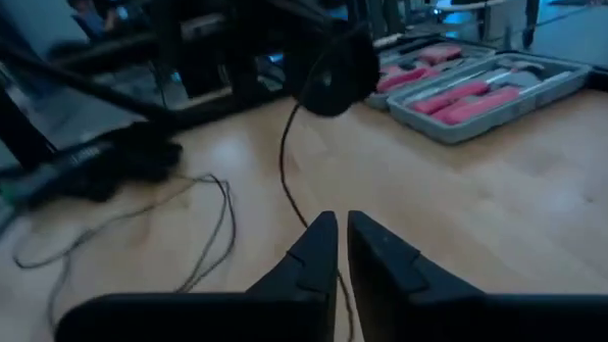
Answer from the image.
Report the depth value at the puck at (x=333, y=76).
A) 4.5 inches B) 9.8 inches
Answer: B
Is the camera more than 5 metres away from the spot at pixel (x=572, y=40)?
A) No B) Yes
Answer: A
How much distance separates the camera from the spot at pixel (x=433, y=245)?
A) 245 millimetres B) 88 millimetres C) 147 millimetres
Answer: A
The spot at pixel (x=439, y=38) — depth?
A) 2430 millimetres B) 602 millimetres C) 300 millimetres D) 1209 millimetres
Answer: B
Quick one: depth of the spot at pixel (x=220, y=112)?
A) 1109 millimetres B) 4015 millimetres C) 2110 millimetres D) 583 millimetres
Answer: D
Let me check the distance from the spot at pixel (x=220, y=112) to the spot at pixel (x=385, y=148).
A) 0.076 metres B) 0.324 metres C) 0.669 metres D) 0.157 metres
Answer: B
